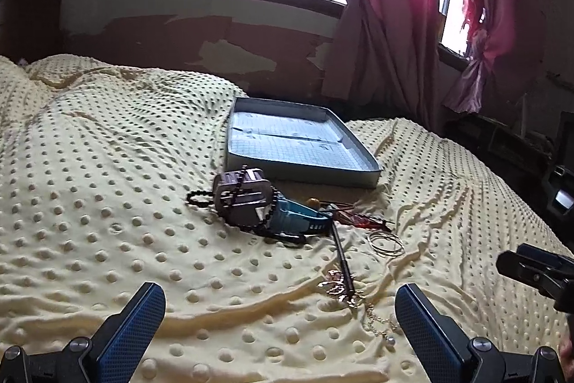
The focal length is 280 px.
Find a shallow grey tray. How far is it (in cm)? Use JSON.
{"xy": [295, 141], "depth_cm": 53.9}
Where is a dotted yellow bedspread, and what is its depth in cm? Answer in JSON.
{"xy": [65, 166], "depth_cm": 23.3}
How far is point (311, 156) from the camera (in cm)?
48.8
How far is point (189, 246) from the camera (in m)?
0.222
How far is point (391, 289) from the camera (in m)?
0.235
